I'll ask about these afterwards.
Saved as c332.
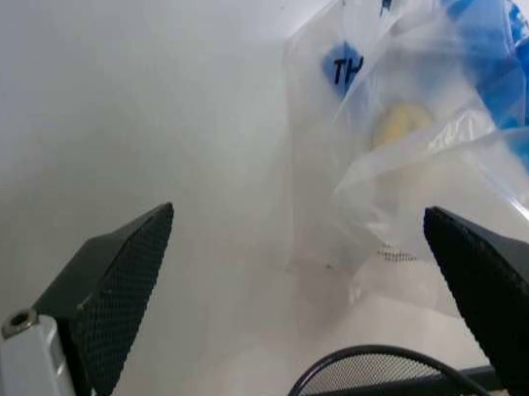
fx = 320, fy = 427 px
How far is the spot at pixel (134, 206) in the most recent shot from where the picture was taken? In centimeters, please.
45.9 centimetres
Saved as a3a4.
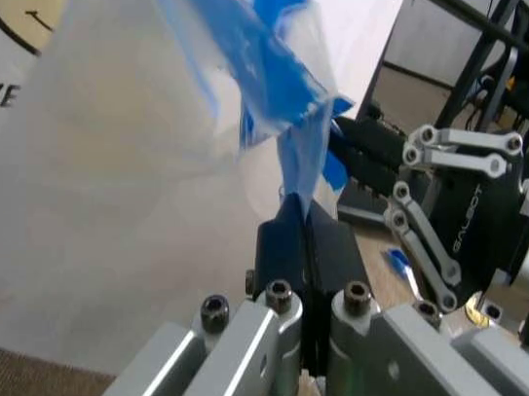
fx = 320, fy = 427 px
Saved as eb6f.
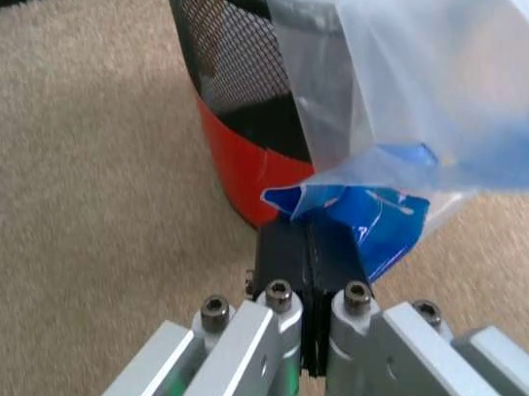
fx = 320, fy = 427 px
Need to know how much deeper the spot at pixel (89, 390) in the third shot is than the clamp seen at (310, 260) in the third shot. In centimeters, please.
19.8 centimetres
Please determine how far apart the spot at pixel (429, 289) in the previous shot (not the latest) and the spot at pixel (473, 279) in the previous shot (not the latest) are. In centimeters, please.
2.4 centimetres
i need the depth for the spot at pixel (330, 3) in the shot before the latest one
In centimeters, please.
49.4 centimetres
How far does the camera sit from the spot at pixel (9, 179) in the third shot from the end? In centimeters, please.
42.8 centimetres
